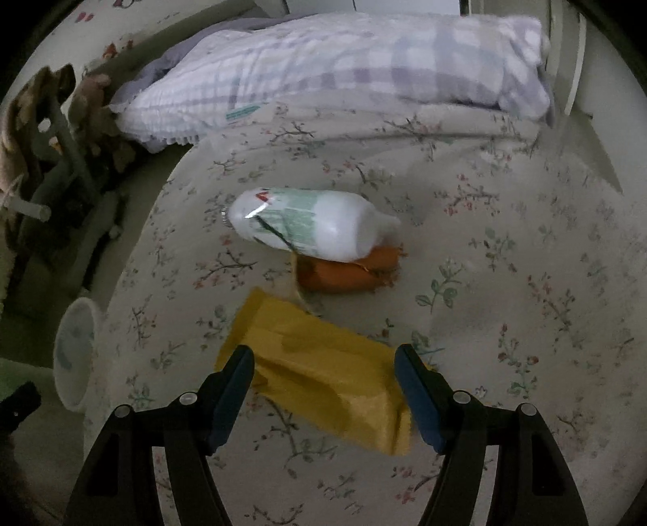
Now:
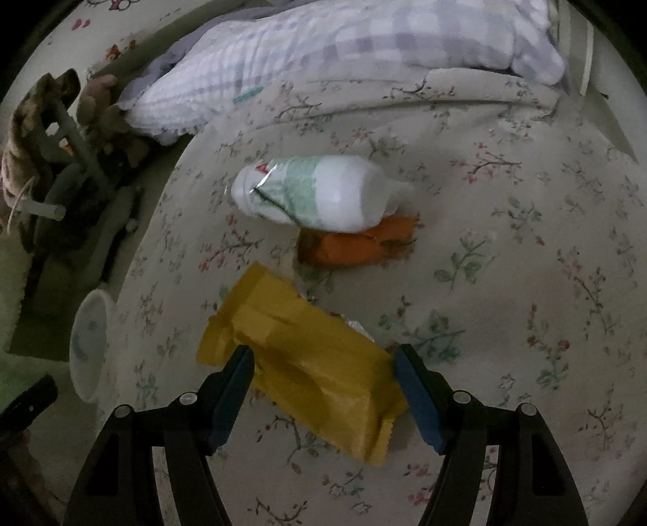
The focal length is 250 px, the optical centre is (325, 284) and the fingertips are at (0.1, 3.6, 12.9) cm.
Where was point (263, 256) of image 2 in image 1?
[258, 278]
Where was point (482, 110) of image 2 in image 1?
[466, 143]
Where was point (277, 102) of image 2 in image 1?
[272, 125]
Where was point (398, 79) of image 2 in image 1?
[390, 112]
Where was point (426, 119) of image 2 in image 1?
[413, 152]
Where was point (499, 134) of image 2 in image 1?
[480, 166]
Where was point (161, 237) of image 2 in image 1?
[153, 251]
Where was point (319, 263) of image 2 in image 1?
[313, 287]
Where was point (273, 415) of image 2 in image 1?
[270, 425]
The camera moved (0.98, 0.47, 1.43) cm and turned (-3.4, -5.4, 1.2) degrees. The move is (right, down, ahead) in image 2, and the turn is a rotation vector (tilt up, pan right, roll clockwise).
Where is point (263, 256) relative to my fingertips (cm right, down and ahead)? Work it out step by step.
Match in image 1: (258, 278)
Lens distortion: small
Corrected for the turn = (258, 278) rotated by (3.4, 5.4, -1.2) degrees = (282, 265)
Disparity in x = 282 - 263 = 19 px
Pixels from centre = 282 - 325 = -43 px
Depth = (focal length * move right - pixels from centre * move ahead) / disparity = (250 * 0.98 - (-43) * 1.43) / 19 = (245 - (-61.49)) / 19 = 306.49 / 19 = 16.1 cm
Right of the camera = (x - centre x) * depth / focal length = (263 - 325) * 16.1 / 250 = -4.0 cm
Down from the camera = (y - centre y) * depth / focal length = (256 - 284) * 16.1 / 250 = -1.8 cm
Offset = (right, down, depth) - fingertips = (-4.0, -1.8, 16.1) - (0.1, 3.6, 12.9) = (-4.1, -5.4, 3.2) cm
Between the fingers? no
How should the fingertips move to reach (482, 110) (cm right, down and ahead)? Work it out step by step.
Match in image 1: (466, 143)
Lens distortion: too large to triangulate
Depth by eye: about 14.0 cm
Right of the camera: about 13.2 cm
Down from the camera: about -14.7 cm
Offset = (right, down, depth) - fingertips = (13.2, -14.7, 14.0) - (0.1, 3.6, 12.9) = (13.1, -18.3, 1.1) cm
Between the fingers? no
